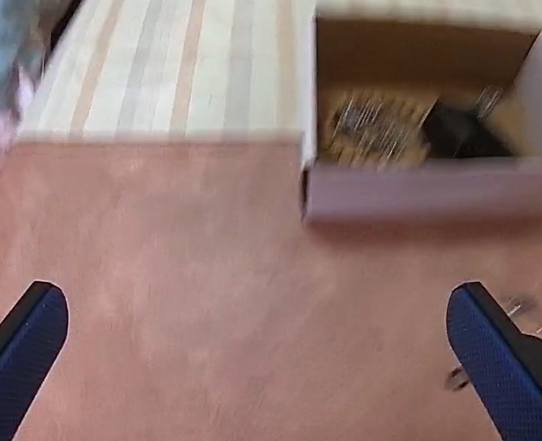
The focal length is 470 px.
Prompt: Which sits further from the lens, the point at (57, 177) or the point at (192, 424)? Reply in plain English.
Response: Looks like the point at (57, 177).

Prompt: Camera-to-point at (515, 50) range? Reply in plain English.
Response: About 29.4 centimeters.

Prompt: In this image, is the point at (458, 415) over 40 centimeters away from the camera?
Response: nope

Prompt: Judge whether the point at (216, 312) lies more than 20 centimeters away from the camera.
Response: yep

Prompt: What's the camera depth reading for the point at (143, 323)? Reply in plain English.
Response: Roughly 27.4 centimeters from the viewpoint.

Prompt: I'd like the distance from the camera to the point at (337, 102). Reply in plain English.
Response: That's 33.3 centimeters.

